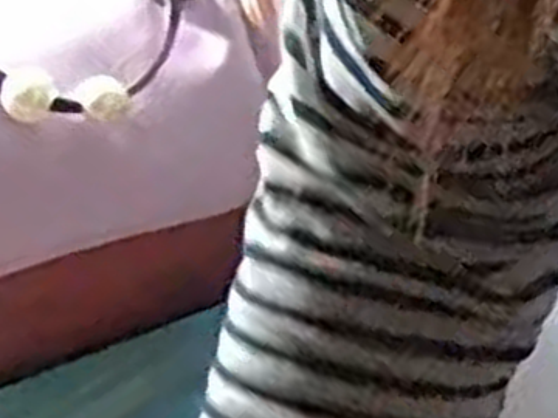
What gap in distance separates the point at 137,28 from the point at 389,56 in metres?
0.314

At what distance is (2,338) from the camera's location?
0.650 metres

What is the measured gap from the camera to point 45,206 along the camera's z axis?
0.602 meters

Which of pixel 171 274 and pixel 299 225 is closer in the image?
pixel 299 225

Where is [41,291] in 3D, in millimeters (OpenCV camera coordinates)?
(-117, 41, 633)

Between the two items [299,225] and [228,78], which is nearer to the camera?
[299,225]

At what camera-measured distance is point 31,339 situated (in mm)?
657

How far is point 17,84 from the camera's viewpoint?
1.901ft

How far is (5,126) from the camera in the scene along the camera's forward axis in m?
0.585

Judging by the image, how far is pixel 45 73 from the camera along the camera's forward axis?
1.917 feet

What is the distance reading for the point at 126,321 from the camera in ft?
2.201

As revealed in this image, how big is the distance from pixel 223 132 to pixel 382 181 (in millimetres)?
291

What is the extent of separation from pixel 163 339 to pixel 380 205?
0.355m

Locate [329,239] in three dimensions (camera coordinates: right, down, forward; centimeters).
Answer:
(1.4, 0.9, 35.0)

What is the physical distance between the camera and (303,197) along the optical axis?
352 millimetres

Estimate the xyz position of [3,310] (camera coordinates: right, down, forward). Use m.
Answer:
(-0.135, 0.050, 0.636)

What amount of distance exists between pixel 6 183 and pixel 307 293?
273 mm

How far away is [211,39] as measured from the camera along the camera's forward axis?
2.029 ft

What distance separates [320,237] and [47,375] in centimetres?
36.6

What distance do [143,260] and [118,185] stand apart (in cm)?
5.1
